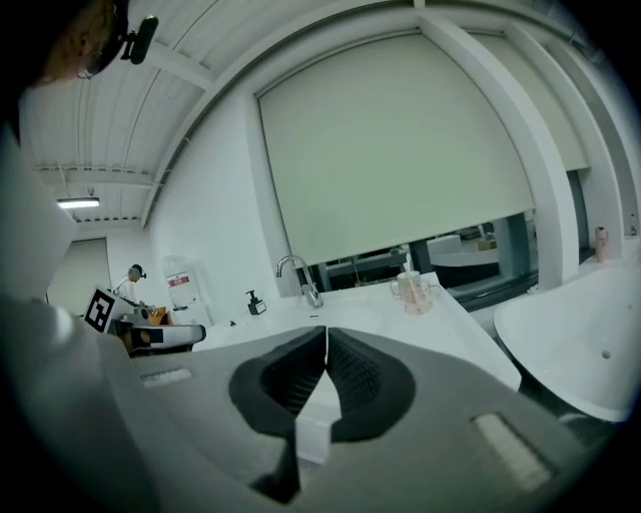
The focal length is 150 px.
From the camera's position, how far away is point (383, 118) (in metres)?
0.659

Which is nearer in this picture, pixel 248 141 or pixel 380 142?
pixel 380 142

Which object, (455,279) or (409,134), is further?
(455,279)

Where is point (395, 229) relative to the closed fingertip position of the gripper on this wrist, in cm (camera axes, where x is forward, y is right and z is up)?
(61.3, 37.2, 17.4)

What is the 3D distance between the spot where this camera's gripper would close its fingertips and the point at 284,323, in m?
0.563

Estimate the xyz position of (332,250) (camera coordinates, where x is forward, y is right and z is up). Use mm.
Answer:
(865, 52, 16)

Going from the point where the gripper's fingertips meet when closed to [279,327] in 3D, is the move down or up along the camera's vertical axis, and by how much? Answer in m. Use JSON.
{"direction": "down", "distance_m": 0.242}

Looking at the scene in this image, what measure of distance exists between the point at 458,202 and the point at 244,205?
46.91 inches

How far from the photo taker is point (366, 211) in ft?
2.518

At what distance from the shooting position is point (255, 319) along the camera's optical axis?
704mm

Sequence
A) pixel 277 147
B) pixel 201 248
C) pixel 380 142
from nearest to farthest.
pixel 380 142
pixel 277 147
pixel 201 248

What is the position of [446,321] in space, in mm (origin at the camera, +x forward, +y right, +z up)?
(294, 304, -166)

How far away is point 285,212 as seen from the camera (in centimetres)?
96.4

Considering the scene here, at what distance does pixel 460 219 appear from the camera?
1.924 ft

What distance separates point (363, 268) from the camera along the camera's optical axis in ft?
4.445

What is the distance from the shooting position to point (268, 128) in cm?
95.5

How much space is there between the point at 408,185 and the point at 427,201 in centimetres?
12.5

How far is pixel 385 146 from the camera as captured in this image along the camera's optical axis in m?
0.684

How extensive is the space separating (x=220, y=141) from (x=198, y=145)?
19.99 inches

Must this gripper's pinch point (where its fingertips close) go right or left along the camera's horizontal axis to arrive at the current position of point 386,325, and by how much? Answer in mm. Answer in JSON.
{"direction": "right", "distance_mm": 188}

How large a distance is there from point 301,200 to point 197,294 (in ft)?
4.330

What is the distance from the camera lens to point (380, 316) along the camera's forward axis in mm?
455

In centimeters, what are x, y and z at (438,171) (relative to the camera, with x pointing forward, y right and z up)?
(60.0, 58.2, 41.4)

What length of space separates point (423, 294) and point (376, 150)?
747 mm

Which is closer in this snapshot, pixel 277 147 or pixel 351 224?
pixel 351 224

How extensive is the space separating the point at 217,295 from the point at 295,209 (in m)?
0.970

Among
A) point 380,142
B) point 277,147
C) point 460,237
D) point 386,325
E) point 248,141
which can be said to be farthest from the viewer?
point 460,237
